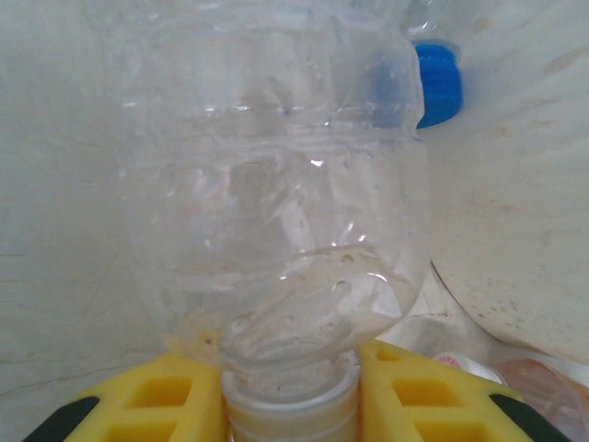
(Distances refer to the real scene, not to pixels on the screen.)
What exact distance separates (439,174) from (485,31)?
50mm

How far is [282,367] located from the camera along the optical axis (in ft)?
0.225

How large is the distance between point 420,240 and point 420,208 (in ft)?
0.047

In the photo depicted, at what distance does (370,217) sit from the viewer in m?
0.080

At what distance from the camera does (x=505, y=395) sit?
6.2 cm

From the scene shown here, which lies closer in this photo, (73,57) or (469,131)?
(73,57)

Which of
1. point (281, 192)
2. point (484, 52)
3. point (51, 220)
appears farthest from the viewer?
point (484, 52)

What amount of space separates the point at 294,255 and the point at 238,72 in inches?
1.56

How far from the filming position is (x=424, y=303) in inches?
6.21

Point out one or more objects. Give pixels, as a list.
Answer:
- clear bottle [286,184]

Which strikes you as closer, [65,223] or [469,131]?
[65,223]

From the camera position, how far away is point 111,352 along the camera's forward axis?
9.8 centimetres

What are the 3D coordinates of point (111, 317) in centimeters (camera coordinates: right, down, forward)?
(-4.9, 2.6, 9.9)

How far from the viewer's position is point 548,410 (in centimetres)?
13.6

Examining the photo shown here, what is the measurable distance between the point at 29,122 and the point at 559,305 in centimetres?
17.3

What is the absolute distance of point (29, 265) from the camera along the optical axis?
91mm

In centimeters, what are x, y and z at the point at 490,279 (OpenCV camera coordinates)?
(7.9, 2.2, 14.0)

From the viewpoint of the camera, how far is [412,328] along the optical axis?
0.153 meters
